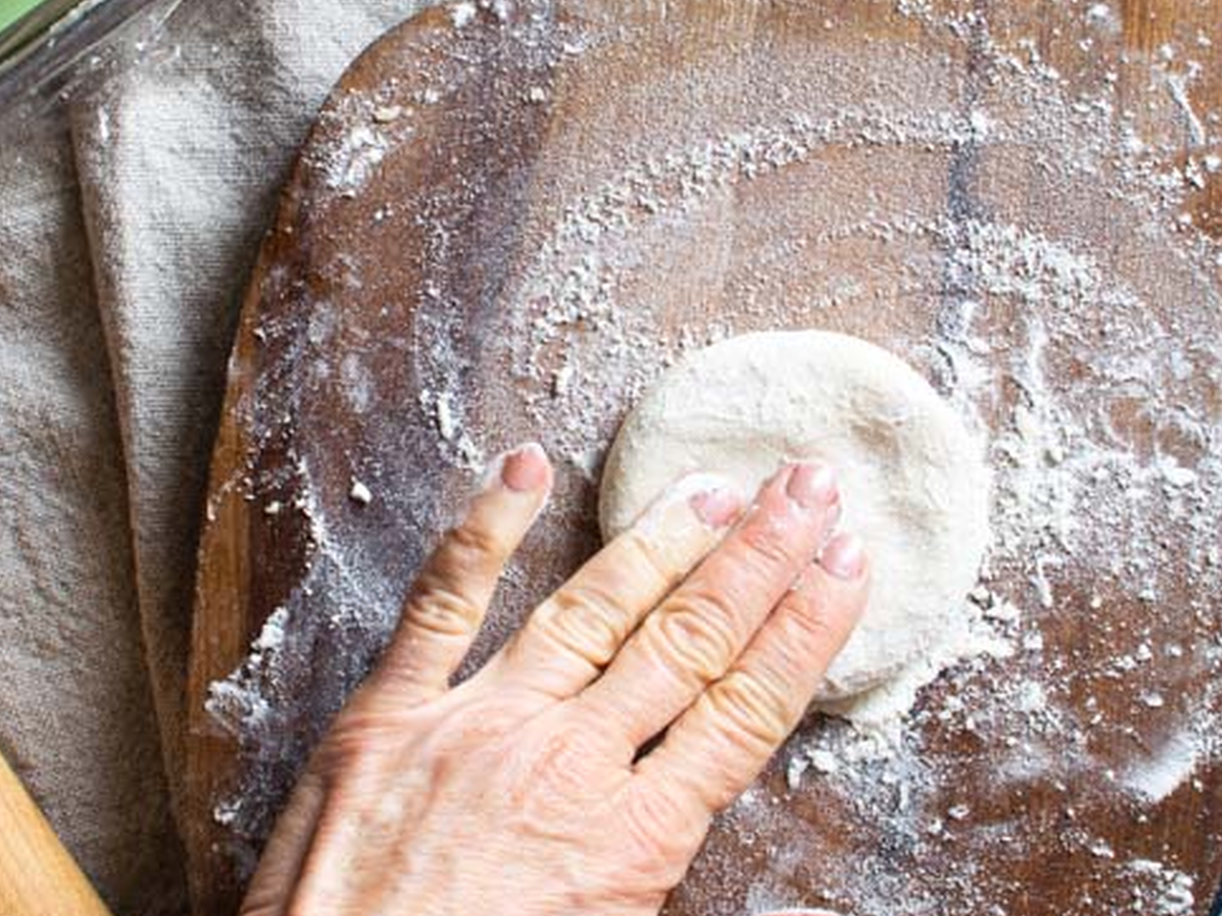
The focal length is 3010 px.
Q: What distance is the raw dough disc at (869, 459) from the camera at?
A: 69.9 centimetres.
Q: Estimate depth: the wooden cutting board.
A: 71.2 centimetres.
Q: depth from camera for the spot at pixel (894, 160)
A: 71.3 centimetres.
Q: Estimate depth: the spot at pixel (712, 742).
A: 67.0 centimetres.
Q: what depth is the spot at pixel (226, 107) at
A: 73.3 centimetres.
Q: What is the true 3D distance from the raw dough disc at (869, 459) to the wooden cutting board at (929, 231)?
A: 5.7 centimetres.
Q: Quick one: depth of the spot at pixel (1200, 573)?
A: 70.7 centimetres.
